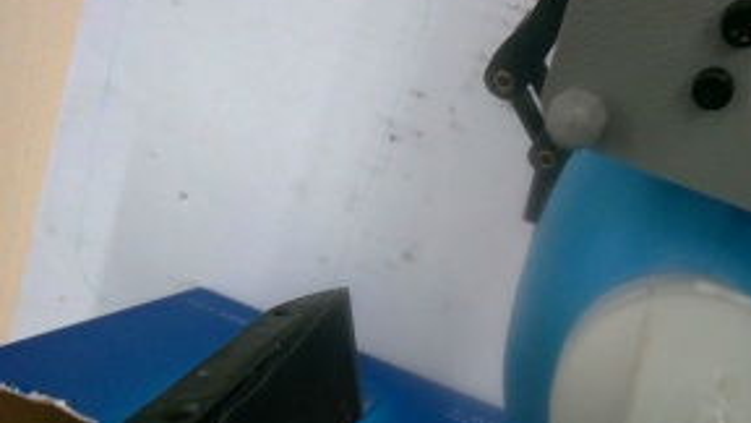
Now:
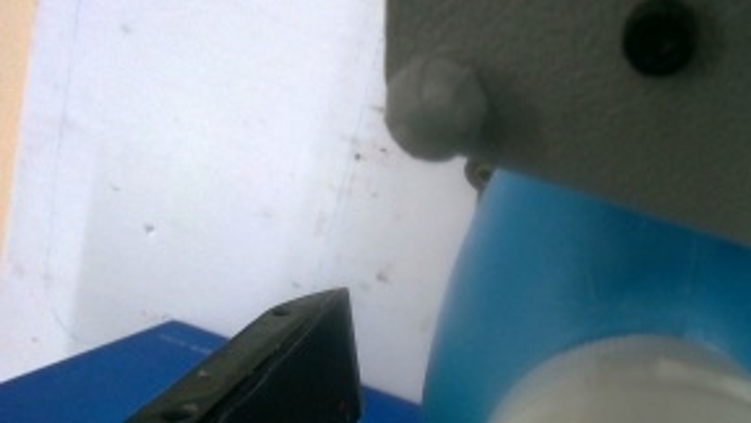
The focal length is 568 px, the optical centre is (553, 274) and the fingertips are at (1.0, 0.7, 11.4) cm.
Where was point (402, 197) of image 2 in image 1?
[433, 180]
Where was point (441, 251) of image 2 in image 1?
[468, 235]
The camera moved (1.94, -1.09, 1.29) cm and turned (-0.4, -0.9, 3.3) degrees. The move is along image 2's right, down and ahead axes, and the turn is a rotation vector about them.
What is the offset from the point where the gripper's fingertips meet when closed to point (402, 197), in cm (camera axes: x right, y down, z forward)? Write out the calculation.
In image 1: (433, 180)
Lens distortion: small
Corrected for the turn = (433, 180) rotated by (0.4, 0.9, -3.3) degrees = (437, 183)
Disparity in x = 437 - 402 = 35 px
Pixels from centre = 437 - 553 = -116 px
Depth = (focal length * move right - pixels from centre * move ahead) / disparity = (568 * 1.94 - (-116) * 1.29) / 35 = (1101.92 - (-149.64)) / 35 = 1251.56 / 35 = 35.8 cm
Right of the camera = (x - centre x) * depth / focal length = (402 - 553) * 35.8 / 568 = -9.5 cm
Down from the camera = (y - centre y) * depth / focal length = (197 - 274) * 35.8 / 568 = -4.9 cm
Offset = (right, down, depth) - fingertips = (-9.5, -4.9, 35.8) - (1.0, 0.7, 11.4) = (-10.5, -5.6, 24.4) cm
Between the fingers? no
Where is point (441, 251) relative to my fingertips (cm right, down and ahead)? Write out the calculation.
In image 1: (468, 235)
Lens distortion: small
Corrected for the turn = (468, 235) rotated by (0.4, 0.9, -3.3) degrees = (475, 236)
Disparity in x = 475 - 441 = 34 px
Pixels from centre = 475 - 553 = -78 px
Depth = (focal length * move right - pixels from centre * move ahead) / disparity = (568 * 1.94 - (-78) * 1.29) / 34 = (1101.92 - (-100.62)) / 34 = 1202.54 / 34 = 35.4 cm
Right of the camera = (x - centre x) * depth / focal length = (441 - 553) * 35.4 / 568 = -7.0 cm
Down from the camera = (y - centre y) * depth / focal length = (251 - 274) * 35.4 / 568 = -1.4 cm
Offset = (right, down, depth) - fingertips = (-7.0, -1.4, 35.4) - (1.0, 0.7, 11.4) = (-8.0, -2.1, 24.0) cm
Between the fingers? no
